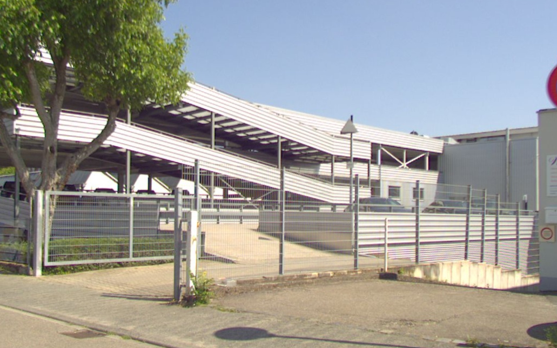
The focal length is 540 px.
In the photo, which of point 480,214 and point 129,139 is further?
point 129,139

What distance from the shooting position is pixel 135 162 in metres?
26.8

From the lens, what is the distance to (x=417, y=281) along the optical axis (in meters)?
13.1

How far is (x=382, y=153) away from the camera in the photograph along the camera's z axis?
52.2 metres

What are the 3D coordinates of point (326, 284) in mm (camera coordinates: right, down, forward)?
(936, 2146, 10818)

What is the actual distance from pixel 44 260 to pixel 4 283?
1077 mm

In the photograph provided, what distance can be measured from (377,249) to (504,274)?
6509mm

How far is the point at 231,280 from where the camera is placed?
1123cm

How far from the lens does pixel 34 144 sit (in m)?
22.9

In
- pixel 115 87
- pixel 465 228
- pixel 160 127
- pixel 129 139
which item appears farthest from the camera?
pixel 160 127

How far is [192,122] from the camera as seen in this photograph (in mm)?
30252

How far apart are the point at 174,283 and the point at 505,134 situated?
5624cm

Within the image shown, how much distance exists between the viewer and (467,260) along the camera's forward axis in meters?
15.7

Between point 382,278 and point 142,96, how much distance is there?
9.52m

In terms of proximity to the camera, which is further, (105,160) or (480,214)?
(105,160)

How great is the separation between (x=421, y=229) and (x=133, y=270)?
7.31 meters

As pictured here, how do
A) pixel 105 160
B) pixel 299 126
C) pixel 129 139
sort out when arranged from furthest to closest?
1. pixel 299 126
2. pixel 105 160
3. pixel 129 139

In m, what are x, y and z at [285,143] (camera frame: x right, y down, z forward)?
(0.39, -1.81, 33.19)

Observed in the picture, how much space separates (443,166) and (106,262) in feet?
153

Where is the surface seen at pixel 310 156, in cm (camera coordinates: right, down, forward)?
(205, -110, 3595)

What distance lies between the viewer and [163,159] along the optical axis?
25.3 meters

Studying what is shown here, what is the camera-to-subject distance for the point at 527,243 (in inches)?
732

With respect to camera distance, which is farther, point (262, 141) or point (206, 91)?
point (262, 141)
